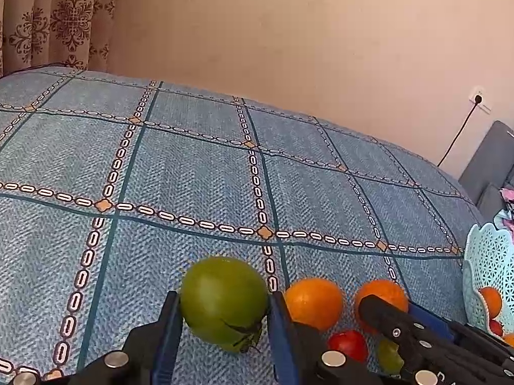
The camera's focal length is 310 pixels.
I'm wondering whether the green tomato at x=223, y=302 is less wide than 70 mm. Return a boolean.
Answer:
true
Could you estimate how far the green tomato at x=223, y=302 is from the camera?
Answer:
around 108 mm
